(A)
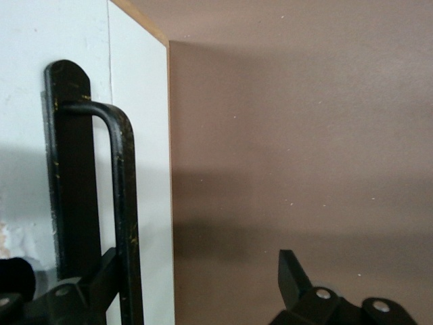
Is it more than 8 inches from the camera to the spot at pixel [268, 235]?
Yes.
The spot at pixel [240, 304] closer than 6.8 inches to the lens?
No.
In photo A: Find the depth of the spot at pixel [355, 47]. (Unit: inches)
Somewhere near 9.5 inches.
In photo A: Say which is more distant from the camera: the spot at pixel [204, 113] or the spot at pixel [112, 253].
That's the spot at pixel [204, 113].
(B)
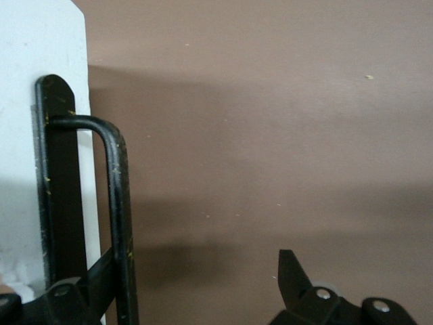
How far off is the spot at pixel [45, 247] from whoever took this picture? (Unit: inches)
About 5.2 inches from the camera.
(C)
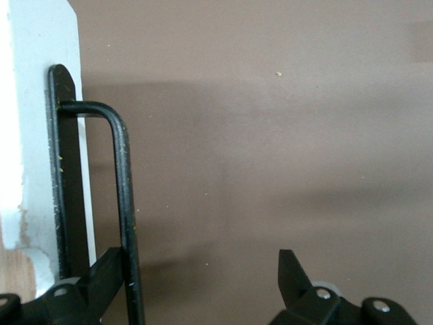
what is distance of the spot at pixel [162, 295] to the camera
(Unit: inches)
Close to 11.5 inches.
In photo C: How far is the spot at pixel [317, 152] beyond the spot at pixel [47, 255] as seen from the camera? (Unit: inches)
About 7.3 inches further away.
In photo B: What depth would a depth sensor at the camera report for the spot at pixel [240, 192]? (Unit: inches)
Looks like 11.2 inches.
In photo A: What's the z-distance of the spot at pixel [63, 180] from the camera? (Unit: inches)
5.0 inches or so.
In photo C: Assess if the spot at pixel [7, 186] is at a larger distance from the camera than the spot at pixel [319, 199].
No.
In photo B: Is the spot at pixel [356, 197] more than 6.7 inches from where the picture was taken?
Yes.
